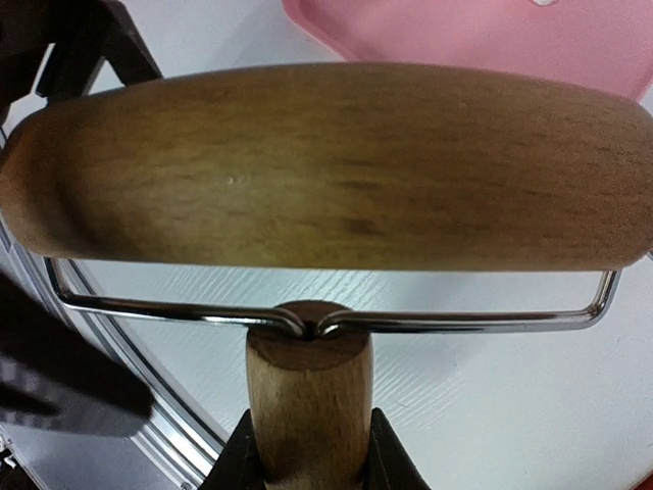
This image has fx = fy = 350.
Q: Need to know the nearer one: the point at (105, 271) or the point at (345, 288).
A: the point at (345, 288)
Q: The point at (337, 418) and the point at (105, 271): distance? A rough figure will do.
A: ~0.28 m
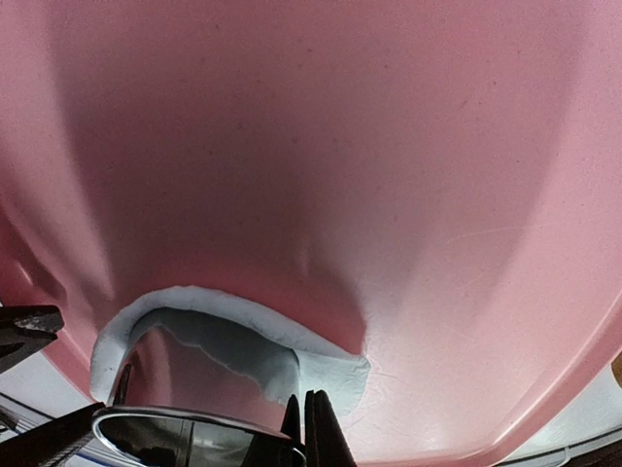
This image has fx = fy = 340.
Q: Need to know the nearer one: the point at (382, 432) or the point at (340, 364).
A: the point at (340, 364)
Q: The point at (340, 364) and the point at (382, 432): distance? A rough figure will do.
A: ~0.06 m
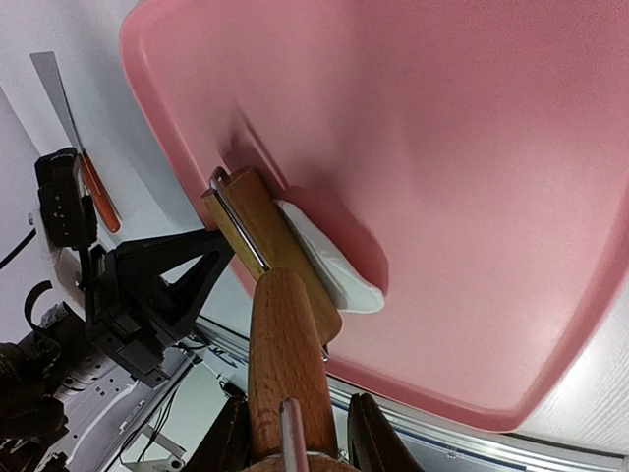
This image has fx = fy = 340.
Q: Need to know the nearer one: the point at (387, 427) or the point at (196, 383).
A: the point at (387, 427)
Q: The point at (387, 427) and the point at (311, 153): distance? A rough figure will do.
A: ~0.10 m
